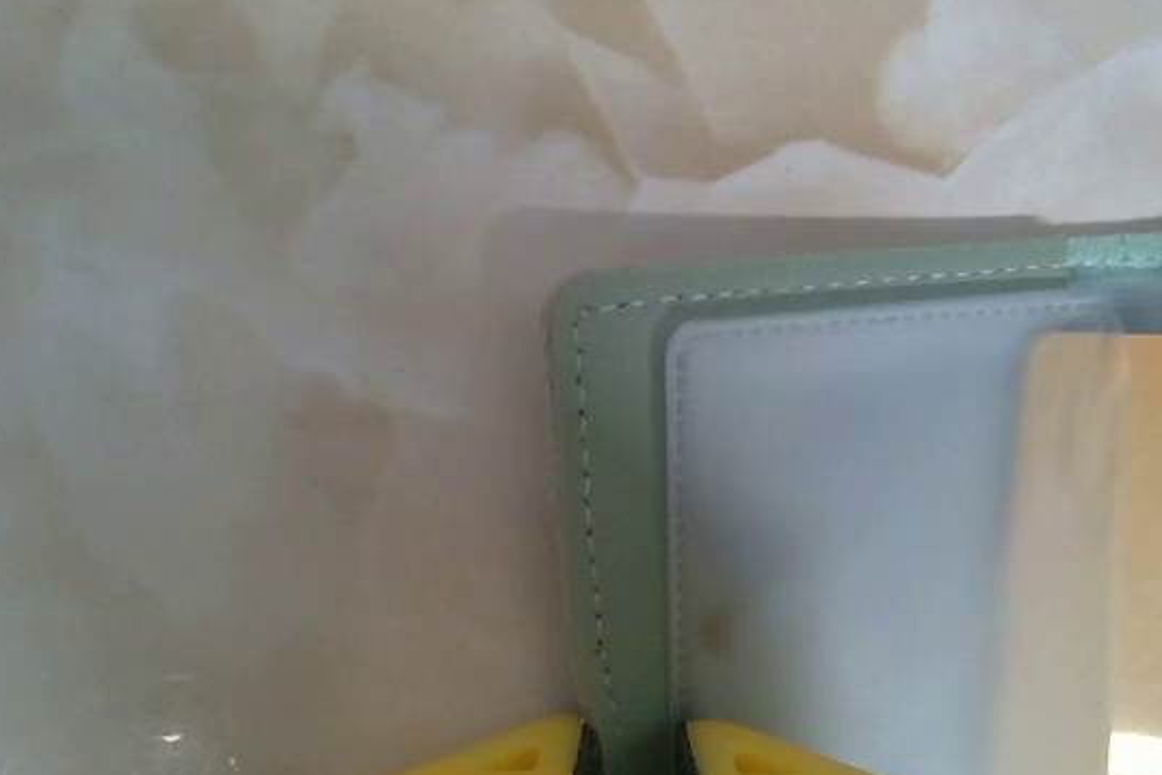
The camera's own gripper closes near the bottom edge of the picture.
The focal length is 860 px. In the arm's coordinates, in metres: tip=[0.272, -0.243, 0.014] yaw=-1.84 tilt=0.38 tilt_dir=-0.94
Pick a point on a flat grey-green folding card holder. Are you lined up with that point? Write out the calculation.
Flat grey-green folding card holder: at (823, 572)
Spot straight below the gripper: (639, 759)
Offset right in the picture ~ 0.020 m
Offset up in the picture ~ 0.020 m
Picture right, in the arm's axes = (cos(yaw), sin(yaw)) = (cos(-1.84), sin(-1.84)) = (-0.266, -0.964)
Picture up, in the arm's axes = (-sin(yaw), cos(yaw)) = (0.964, -0.266)
Move = offset right * picture right + offset up * picture up = 0.020 * (-0.266, -0.964) + 0.020 * (0.964, -0.266) = (0.014, -0.025) m
New position = tip + move = (0.272, -0.243) + (0.014, -0.025) = (0.286, -0.268) m
Length of the move = sqrt(0.014**2 + (-0.025)**2) = 0.029 m
Lined up (within 0.02 m)? 0.029 >= 0.02, so no
